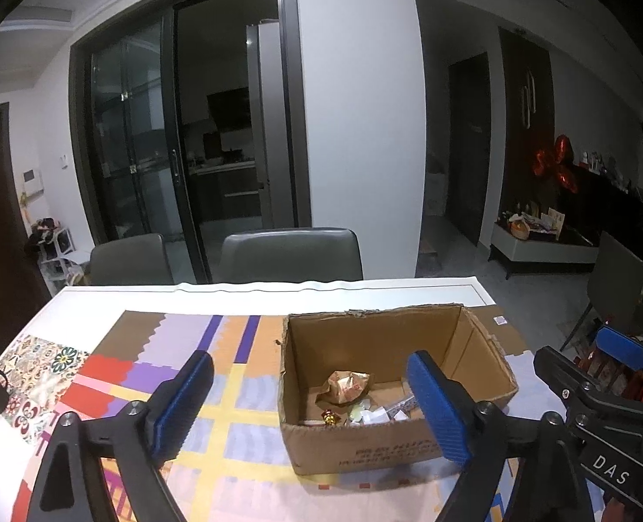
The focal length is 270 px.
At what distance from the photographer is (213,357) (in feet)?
1.44

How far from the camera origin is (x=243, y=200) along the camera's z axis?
10.585ft

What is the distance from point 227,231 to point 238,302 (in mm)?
2538

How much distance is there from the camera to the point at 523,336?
1.34 meters

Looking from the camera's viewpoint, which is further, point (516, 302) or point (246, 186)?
point (246, 186)

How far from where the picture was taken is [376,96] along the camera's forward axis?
108.1 cm

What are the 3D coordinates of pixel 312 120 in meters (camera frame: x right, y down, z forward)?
(-0.036, -0.665, 1.142)

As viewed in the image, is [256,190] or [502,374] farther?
[256,190]

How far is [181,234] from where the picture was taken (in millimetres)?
1538

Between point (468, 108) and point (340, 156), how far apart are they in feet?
7.50

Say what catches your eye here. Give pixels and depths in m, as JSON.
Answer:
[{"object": "patterned cloth", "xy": [226, 437], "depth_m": 0.295}]

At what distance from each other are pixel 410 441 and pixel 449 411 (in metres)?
0.18

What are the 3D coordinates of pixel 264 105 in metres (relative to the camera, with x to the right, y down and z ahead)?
(-0.303, -0.863, 1.276)

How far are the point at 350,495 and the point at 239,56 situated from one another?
3.77 metres

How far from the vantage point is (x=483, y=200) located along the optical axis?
234.3cm

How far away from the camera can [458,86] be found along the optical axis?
7.877 ft

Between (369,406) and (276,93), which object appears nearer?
(369,406)

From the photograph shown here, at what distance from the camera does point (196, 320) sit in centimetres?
53.5
